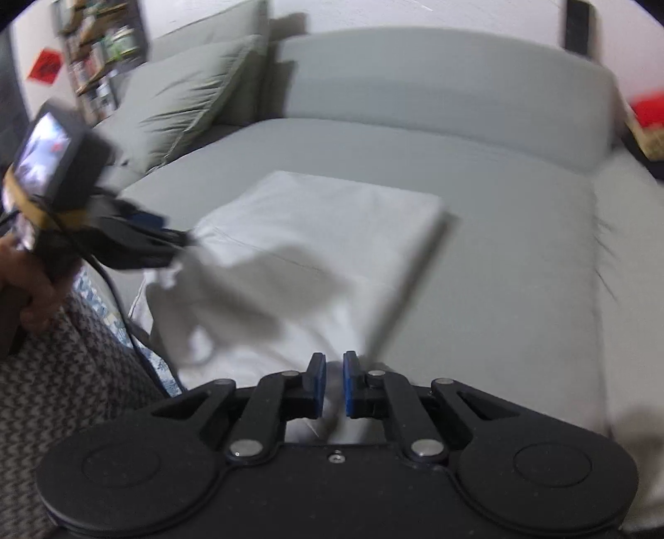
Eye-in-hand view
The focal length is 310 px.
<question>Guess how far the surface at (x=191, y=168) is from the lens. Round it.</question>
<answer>About 0.54 metres.</answer>
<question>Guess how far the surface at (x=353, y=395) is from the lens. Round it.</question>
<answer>About 0.09 metres.</answer>
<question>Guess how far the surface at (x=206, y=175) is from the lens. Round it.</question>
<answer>About 0.50 metres.</answer>
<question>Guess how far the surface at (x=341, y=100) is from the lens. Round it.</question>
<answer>About 0.67 metres.</answer>
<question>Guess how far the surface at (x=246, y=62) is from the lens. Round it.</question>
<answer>About 0.65 metres.</answer>
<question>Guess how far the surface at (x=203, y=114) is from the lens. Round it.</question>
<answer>About 0.64 metres.</answer>
